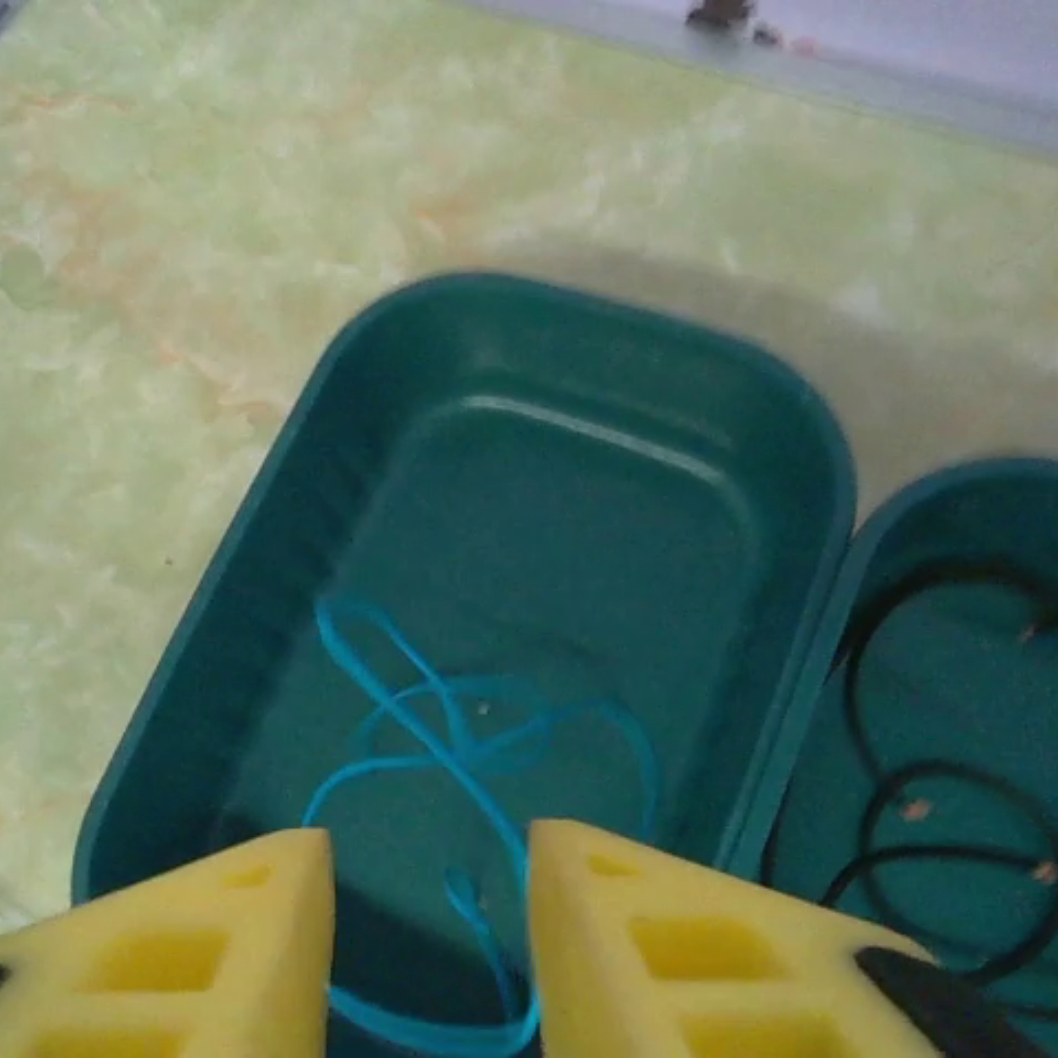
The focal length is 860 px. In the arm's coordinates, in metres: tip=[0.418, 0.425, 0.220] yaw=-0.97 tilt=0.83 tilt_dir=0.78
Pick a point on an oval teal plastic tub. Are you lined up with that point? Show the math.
Oval teal plastic tub: at (585, 488)
Spot straight below the gripper: (557, 870)
Error right in the image ≈ 0.021 m
Error up in the image ≈ 0.128 m
Image right, in the arm's axes = (cos(yaw), sin(yaw)) = (cos(-0.97), sin(-0.97)) = (0.565, -0.825)
Image up, in the arm's axes = (-sin(yaw), cos(yaw)) = (0.825, 0.565)
Move = error right × image right + error up × image up = 0.021 × (0.565, -0.825) + 0.128 × (0.825, 0.565) = (0.117, 0.055) m
Target = tip + move = (0.418, 0.425) + (0.117, 0.055) = (0.535, 0.480) m
Distance to move = √(0.117² + 0.055²) = 0.129 m
Lined up (within 0.02 m)? 0.129 ≥ 0.02, so no
